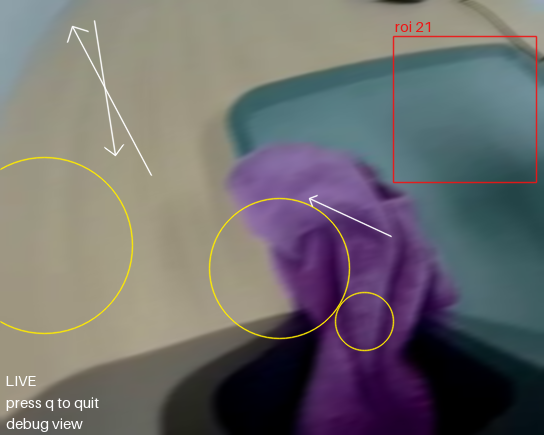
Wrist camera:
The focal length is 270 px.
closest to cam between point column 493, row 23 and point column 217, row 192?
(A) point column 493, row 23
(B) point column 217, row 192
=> B
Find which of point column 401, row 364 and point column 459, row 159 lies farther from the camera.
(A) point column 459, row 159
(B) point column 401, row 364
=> A
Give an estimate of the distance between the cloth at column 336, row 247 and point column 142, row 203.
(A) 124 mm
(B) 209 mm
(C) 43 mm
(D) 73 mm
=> A
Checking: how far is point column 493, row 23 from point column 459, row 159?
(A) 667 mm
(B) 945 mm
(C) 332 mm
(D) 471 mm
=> C
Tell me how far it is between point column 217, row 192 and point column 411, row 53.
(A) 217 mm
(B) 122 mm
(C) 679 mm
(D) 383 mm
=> A
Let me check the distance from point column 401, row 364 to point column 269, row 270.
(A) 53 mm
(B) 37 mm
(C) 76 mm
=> C
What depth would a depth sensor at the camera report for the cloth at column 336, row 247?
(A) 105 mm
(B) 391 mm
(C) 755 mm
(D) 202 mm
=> A
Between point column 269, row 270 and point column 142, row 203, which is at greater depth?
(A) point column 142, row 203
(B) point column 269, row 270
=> A
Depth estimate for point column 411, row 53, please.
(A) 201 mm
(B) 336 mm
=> A
